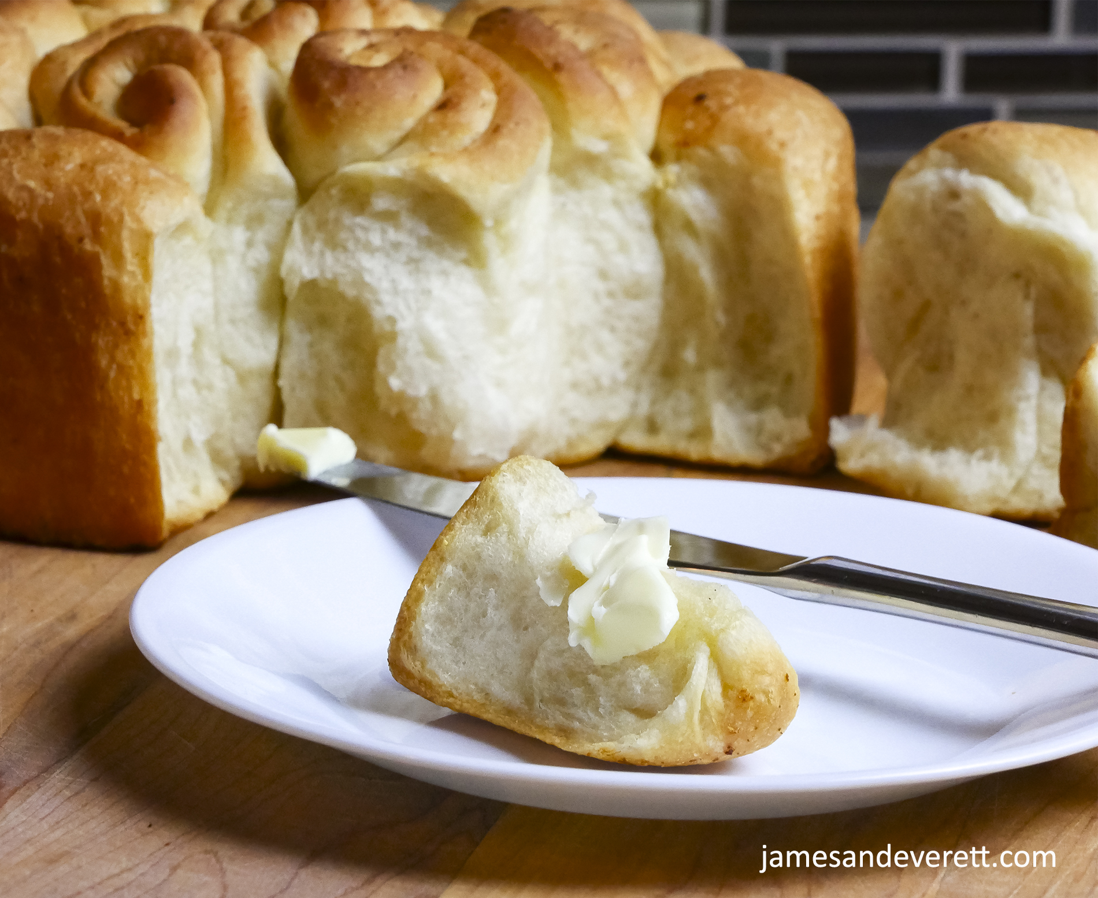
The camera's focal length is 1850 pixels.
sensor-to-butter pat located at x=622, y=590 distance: 27.7 centimeters
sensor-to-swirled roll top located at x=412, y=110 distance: 39.2 centimeters
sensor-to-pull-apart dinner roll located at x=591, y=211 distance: 43.1 centimeters
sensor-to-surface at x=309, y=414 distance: 41.0 centimeters
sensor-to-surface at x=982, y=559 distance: 33.5 centimeters
